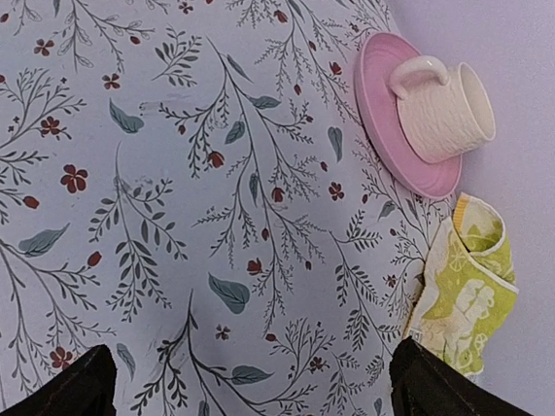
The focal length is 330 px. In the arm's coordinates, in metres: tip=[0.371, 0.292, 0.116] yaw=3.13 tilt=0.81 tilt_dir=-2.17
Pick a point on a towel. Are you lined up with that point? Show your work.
Towel: at (467, 300)
Spot straight below the gripper: (162, 317)
Gap right in the image ≈ 0.371 m
Gap up in the image ≈ -0.034 m (measured in the arm's xy plane; from this camera angle, the point appears above the landing spot)
Image right, in the arm's axes = (cos(yaw), sin(yaw)) = (cos(3.13), sin(3.13)) = (-1.000, 0.012)
Image up, in the arm's axes = (-sin(yaw), cos(yaw)) = (-0.012, -1.000)
Move = gap right * image right + gap up * image up = 0.371 * (-1.000, 0.012) + (-0.034) * (-0.012, -1.000) = (-0.371, 0.038) m
Goal = tip + move = (0.371, 0.292) + (-0.371, 0.038) = (0.000, 0.330) m
Distance to move = sqrt((-0.371)^2 + 0.038^2) = 0.373 m
Lined up (within 0.02 m)? 0.373 >= 0.02, so no
